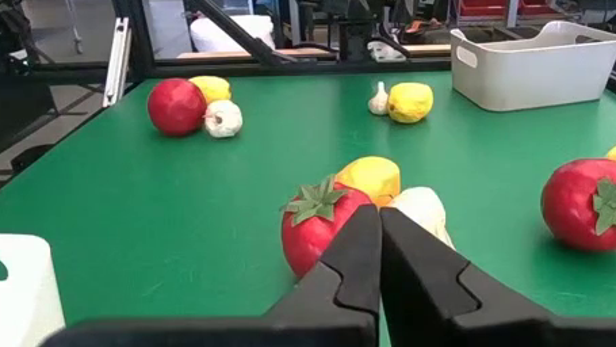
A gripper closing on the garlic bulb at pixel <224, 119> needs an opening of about 4cm.
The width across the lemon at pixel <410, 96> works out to 5cm.
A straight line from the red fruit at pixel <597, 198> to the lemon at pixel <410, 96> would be 27cm long.
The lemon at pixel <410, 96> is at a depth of 52cm.
